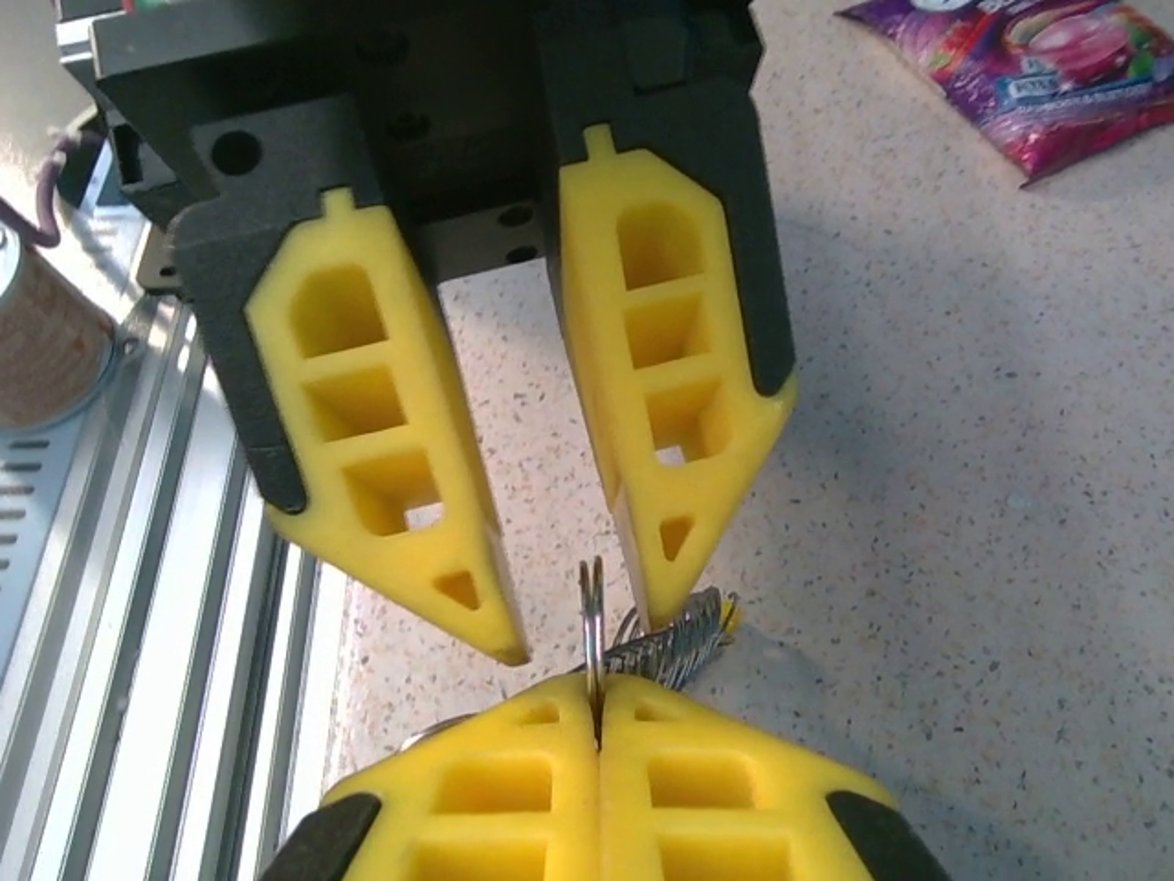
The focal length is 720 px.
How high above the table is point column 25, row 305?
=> about 5.8 cm
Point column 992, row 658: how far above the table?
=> about 0.0 cm
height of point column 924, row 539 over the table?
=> about 0.0 cm
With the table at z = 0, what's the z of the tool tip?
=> about 18.6 cm
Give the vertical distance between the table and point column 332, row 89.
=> about 22.0 cm
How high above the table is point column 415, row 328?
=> about 21.0 cm
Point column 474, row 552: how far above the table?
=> about 19.4 cm
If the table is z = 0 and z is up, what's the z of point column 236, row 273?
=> about 21.5 cm
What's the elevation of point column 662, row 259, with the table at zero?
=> about 20.4 cm
